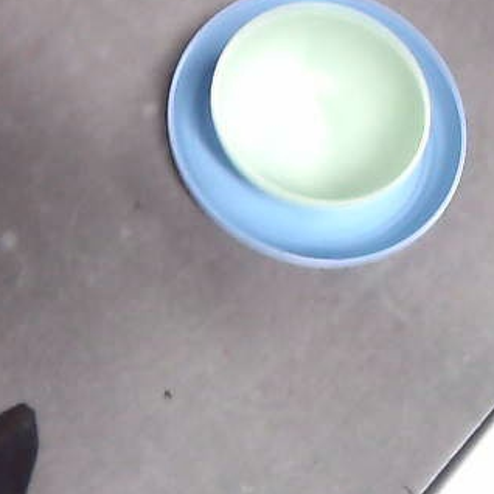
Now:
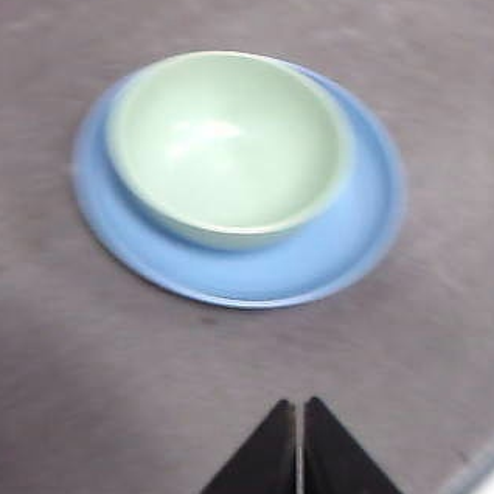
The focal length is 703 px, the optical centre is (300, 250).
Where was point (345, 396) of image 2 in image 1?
[302, 450]
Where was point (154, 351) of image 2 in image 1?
[121, 431]
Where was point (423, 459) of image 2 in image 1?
out of view
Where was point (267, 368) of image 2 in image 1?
[229, 432]
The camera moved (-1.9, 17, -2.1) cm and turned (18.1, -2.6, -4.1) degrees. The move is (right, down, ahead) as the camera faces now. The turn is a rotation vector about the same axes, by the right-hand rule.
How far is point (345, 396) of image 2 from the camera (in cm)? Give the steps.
Match in image 1: (302, 450)
Lens distortion: small
With the camera's turn undone = (302, 450) rotated by (-18.1, 2.6, 4.1) degrees = (312, 725)
Parallax in y = 725 − 396 = 329 px
Pixels from centre = 725 − 250 = 475 px
Depth = (focal length × move down − pixels from centre × move ahead) ÷ parallax = (703 × 17 − 475 × (-2.1)) ÷ 329 = (11951 − (-997.5)) ÷ 329 = 12948.5 ÷ 329 = 39.4 cm
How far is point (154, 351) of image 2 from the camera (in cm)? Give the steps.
Match in image 1: (121, 431)
Lens distortion: small
With the camera's turn undone = (121, 431) rotated by (-18.1, 2.6, 4.1) degrees = (109, 679)
Parallax in y = 679 − 351 = 328 px
Pixels from centre = 679 − 250 = 429 px
Depth = (focal length × move down − pixels from centre × move ahead) ÷ parallax = (703 × 17 − 429 × (-2.1)) ÷ 328 = (11951 − (-900.9)) ÷ 328 = 12851.9 ÷ 328 = 39.2 cm
